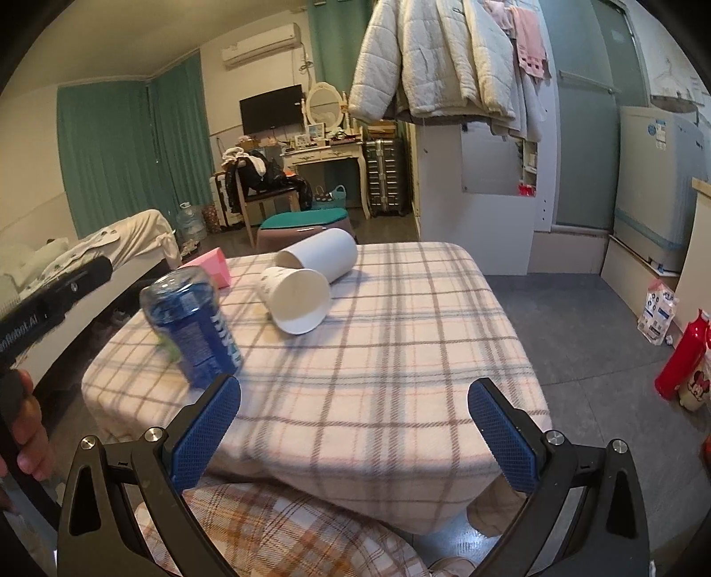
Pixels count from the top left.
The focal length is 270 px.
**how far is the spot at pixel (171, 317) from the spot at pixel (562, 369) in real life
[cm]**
My estimate is 107.7 centimeters.

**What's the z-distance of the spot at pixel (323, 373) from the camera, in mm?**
247 millimeters or so.

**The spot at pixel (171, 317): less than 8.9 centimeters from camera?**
no

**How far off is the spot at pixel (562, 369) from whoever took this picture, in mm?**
It's roughly 749 millimeters from the lens.

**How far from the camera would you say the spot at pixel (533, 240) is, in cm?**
That's 121.2 centimeters.

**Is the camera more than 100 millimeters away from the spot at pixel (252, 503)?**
yes

